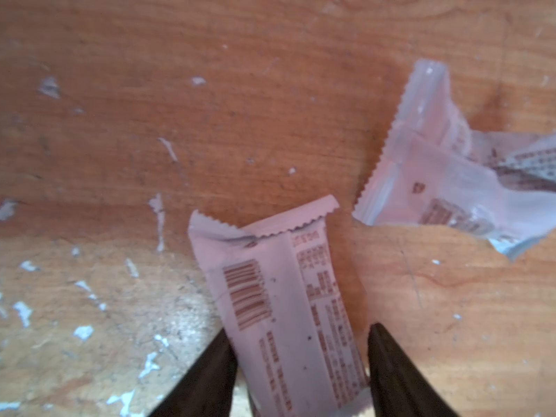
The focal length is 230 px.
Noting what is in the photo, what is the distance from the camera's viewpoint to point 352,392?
0.082 meters

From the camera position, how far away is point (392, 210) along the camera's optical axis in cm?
8.0

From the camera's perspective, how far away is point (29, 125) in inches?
3.41

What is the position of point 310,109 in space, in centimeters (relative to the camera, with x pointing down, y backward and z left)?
(-3.6, -8.8, -1.3)

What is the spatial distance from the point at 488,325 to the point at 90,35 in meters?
0.195

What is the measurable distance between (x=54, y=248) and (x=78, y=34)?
0.070m

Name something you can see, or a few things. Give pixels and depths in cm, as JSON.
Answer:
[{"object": "crumpled packet", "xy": [467, 188], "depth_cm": 6.2}, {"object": "white packet", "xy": [280, 307], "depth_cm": 8.0}]

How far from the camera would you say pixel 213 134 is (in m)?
0.089

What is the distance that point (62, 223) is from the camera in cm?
9.0

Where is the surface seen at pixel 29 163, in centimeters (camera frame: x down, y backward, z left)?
(-1.5, -8.8, 8.5)

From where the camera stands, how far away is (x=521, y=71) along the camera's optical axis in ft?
0.292

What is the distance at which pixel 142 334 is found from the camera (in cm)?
9.6

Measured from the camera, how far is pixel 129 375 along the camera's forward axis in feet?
0.320

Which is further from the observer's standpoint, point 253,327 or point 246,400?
point 246,400

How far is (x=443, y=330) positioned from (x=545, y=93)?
0.108 metres

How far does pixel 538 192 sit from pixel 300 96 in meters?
0.081
